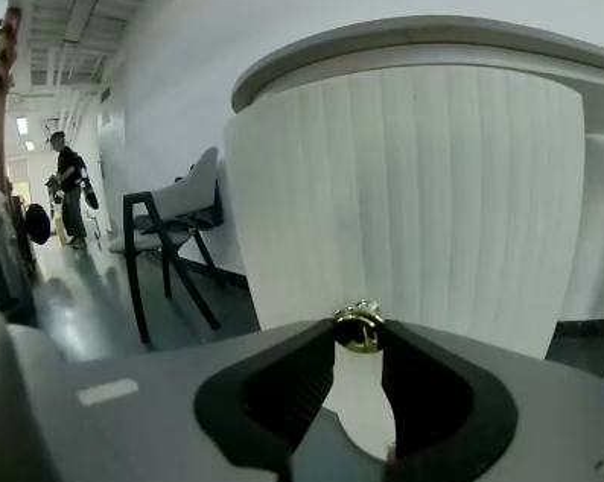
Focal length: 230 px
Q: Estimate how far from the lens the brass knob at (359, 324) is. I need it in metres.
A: 0.108m
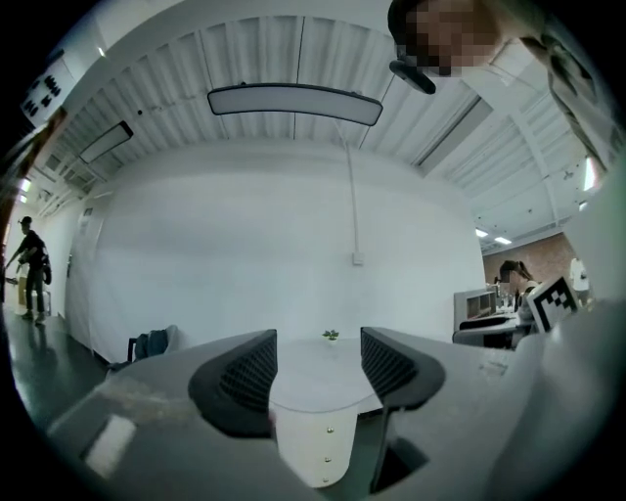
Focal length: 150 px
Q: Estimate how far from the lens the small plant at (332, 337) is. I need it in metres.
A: 0.822m
